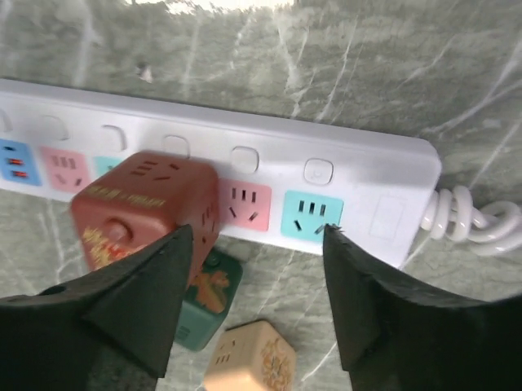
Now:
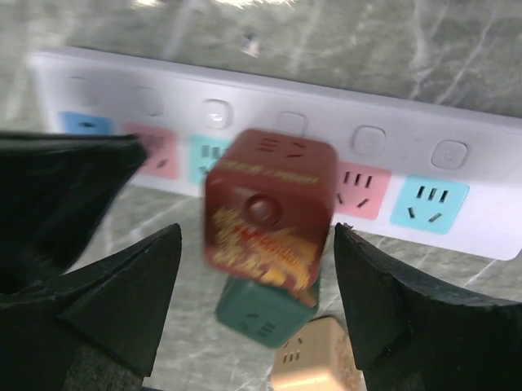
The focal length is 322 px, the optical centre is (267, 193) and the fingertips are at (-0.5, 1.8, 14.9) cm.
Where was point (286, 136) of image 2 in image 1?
[170, 157]
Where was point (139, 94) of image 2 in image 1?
[46, 121]
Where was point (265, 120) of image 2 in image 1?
[154, 142]
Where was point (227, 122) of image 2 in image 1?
[123, 145]
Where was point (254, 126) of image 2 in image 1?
[146, 148]
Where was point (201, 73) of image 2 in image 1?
[95, 102]
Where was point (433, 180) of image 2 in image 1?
[310, 195]
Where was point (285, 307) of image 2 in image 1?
[194, 313]
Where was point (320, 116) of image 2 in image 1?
[198, 138]
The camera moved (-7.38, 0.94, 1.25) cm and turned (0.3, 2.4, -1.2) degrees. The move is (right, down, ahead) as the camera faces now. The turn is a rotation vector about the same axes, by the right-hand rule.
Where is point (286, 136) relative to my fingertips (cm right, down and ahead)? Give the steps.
Match in image 1: (170, 157)
Lens distortion: small
With the camera's turn undone = (170, 157) rotated by (-0.3, -2.4, 1.2) degrees = (156, 156)
Disparity in x = 156 - 286 = -130 px
Pixels from centre = 156 - 267 = -111 px
Depth = (focal length × move right - pixels from centre × move ahead) / disparity = (322 × (-7.38) - (-111) × 1.25) / (-130) = (-2376.36 - (-138.75)) / (-130) = -2237.61 / (-130) = 17.2 cm
Right of the camera = (x - centre x) × depth / focal length = (286 - 267) × 17.2 / 322 = 1.0 cm
Down from the camera = (y - centre y) × depth / focal length = (136 - 193) × 17.2 / 322 = -3.0 cm
From the fingertips = (right, down, depth) - fingertips = (1.0, -3.0, 17.2) - (-0.5, 1.8, 14.9) = (1.5, -4.8, 2.3) cm
Between the fingers? no
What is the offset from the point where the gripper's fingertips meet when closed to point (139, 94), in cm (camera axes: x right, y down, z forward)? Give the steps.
Match in image 1: (46, 121)
Lens distortion: small
With the camera's turn undone = (46, 121) rotated by (-0.3, -2.4, 1.2) degrees = (27, 116)
Disparity in x = 27 - 139 = -112 px
Pixels from centre = 27 - 267 = -240 px
Depth = (focal length × move right - pixels from centre × move ahead) / disparity = (322 × (-7.38) - (-240) × 1.25) / (-112) = (-2376.36 - (-300)) / (-112) = -2076.36 / (-112) = 18.5 cm
Right of the camera = (x - centre x) × depth / focal length = (139 - 267) × 18.5 / 322 = -7.4 cm
Down from the camera = (y - centre y) × depth / focal length = (94 - 193) × 18.5 / 322 = -5.7 cm
From the fingertips = (right, down, depth) - fingertips = (-7.4, -5.7, 18.5) - (-0.5, 1.8, 14.9) = (-6.9, -7.5, 3.6) cm
Between the fingers? no
